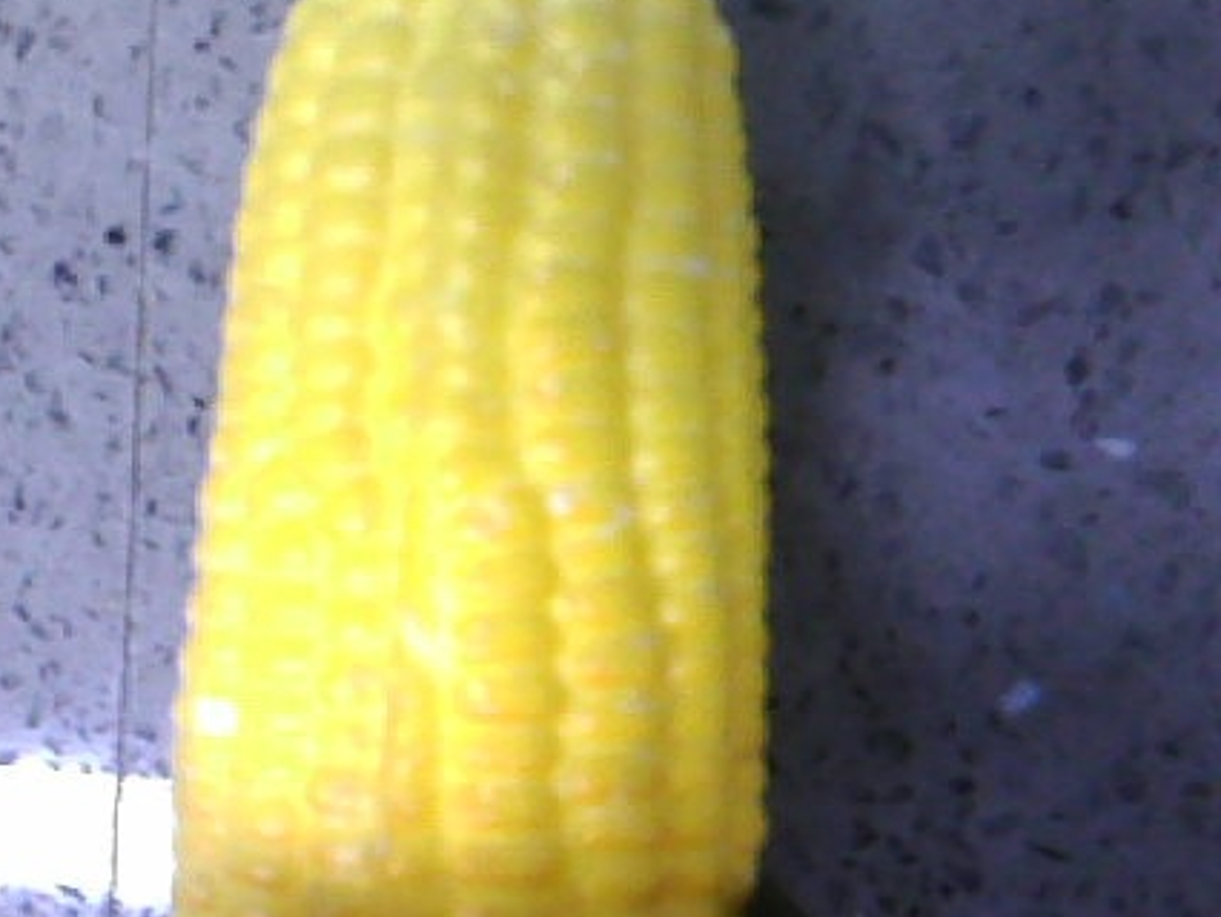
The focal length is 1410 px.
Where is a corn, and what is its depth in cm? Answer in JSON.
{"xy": [474, 694], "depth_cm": 9.7}
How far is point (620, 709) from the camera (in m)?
0.099
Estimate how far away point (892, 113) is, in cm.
13.3
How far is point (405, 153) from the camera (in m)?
0.101
